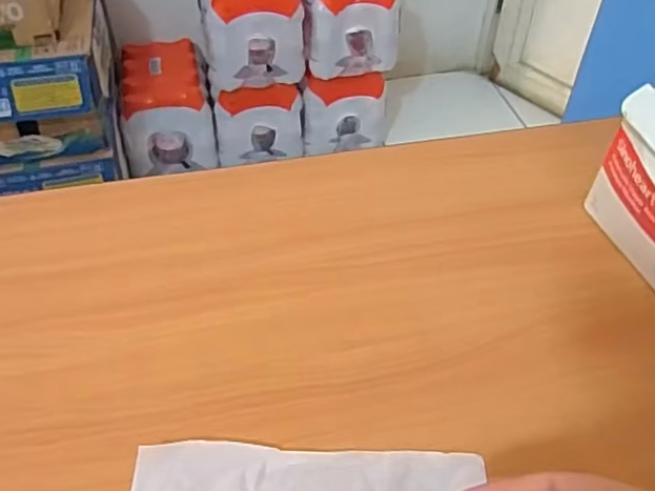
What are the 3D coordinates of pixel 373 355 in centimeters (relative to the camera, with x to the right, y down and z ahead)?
(2.9, 6.7, 41.9)

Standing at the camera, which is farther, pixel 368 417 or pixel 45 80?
pixel 45 80

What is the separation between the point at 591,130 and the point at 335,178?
0.776 feet

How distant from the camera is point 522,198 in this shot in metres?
0.507

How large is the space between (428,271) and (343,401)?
0.112m

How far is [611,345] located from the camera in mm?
417

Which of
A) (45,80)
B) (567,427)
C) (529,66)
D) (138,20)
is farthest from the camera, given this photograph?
(529,66)

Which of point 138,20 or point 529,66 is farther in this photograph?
point 529,66

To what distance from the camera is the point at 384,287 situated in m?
0.450

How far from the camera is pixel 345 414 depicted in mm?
397

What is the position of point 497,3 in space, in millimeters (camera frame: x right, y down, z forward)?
(475, -674, 1717)

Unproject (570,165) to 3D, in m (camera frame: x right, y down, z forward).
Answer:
(0.202, -0.068, 0.533)

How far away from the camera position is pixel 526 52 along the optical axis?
1729 mm

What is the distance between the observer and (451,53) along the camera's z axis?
6.063ft

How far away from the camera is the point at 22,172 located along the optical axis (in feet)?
4.039

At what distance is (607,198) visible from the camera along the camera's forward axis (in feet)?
1.534

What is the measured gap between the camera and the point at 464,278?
1.490ft

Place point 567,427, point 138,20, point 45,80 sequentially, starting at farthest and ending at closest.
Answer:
point 138,20, point 45,80, point 567,427

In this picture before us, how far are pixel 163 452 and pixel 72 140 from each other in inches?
38.51

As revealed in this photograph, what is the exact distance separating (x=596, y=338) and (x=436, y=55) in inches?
61.79

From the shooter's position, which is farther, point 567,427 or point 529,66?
point 529,66

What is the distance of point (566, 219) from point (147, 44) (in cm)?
131.6

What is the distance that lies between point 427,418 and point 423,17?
157.4cm
